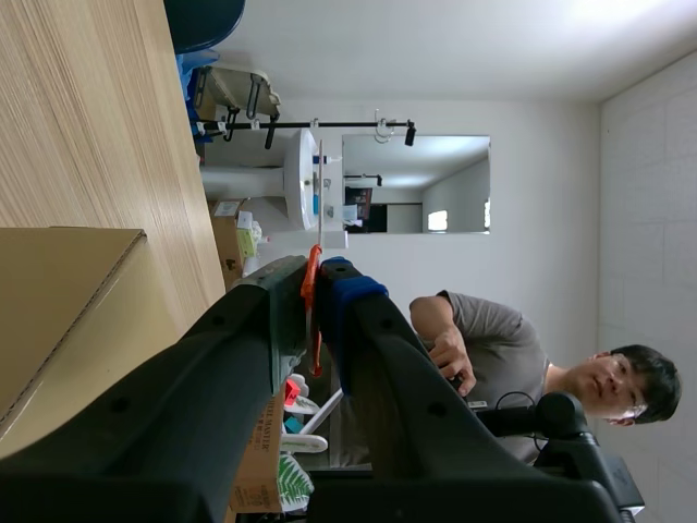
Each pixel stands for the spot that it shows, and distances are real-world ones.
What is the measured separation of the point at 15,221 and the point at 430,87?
2.450 meters

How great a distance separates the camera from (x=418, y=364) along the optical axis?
0.077 m

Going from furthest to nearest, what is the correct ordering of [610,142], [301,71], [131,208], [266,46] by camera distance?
[610,142]
[301,71]
[266,46]
[131,208]

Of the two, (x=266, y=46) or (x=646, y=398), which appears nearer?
(x=646, y=398)

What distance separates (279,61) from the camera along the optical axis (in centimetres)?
206.6

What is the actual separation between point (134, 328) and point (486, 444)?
142mm

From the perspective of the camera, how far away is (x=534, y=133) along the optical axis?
8.570 feet

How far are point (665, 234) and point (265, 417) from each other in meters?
2.272

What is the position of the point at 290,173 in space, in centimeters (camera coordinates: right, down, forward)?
(-34.0, -44.7, 224.0)

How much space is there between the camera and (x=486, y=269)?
2.695 m

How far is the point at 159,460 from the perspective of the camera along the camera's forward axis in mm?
61

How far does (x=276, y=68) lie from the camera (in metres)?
2.131

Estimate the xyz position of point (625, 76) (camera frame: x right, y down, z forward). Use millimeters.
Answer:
(1443, -971, 2238)

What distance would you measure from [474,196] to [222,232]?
161.7 cm

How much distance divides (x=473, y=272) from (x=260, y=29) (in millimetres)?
1807

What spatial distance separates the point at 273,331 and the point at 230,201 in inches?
87.84

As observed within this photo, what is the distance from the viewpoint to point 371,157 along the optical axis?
279.0cm

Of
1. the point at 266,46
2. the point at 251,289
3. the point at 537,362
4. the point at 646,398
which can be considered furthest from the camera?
the point at 266,46

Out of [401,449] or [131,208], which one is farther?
[131,208]

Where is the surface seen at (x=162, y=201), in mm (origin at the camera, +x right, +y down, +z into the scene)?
(-194, -58, 428)

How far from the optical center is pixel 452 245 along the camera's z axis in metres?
2.689

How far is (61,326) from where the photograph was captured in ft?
0.413

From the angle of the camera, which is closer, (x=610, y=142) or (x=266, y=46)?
(x=266, y=46)
